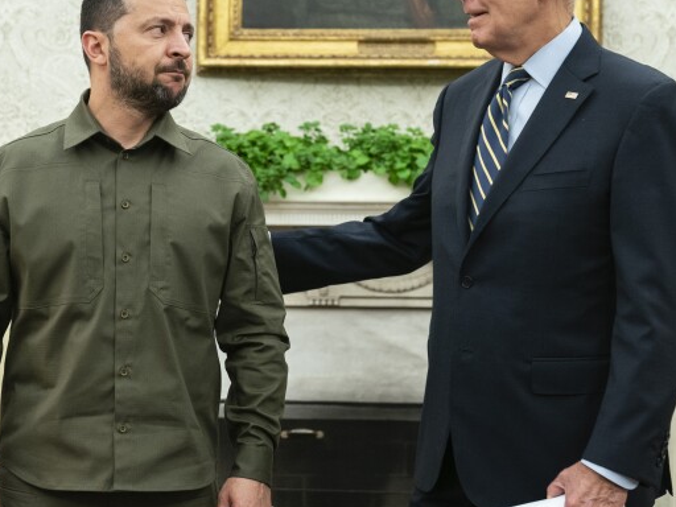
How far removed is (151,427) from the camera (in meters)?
1.88

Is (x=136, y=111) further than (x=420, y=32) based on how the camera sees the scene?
No

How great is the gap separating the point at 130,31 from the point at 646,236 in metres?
0.88

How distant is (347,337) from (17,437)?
2.08m

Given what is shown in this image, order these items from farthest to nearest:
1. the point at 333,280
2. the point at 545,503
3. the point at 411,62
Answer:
the point at 411,62, the point at 333,280, the point at 545,503

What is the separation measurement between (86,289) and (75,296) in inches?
0.8

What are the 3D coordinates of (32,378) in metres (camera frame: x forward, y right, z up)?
(1.92, -0.49, -0.20)

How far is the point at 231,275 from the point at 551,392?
56cm

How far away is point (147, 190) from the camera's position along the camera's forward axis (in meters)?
1.95

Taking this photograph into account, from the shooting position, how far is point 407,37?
3948 mm

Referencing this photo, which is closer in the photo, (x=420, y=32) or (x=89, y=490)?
(x=89, y=490)

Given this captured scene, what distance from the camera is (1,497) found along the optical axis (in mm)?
1906

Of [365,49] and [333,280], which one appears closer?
[333,280]

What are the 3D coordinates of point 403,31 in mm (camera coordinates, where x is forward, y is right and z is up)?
(3956, 212, 722)

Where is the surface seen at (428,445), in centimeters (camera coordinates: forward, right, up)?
(203, 15, -32)

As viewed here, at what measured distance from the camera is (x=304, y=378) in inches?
154

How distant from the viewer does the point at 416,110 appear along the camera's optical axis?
400 cm

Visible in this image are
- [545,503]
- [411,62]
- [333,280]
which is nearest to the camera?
[545,503]

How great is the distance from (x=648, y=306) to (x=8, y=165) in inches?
40.6

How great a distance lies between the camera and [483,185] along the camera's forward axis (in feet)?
6.61

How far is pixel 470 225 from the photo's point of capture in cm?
203

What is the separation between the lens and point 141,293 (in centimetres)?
190

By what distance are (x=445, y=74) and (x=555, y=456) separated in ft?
7.34
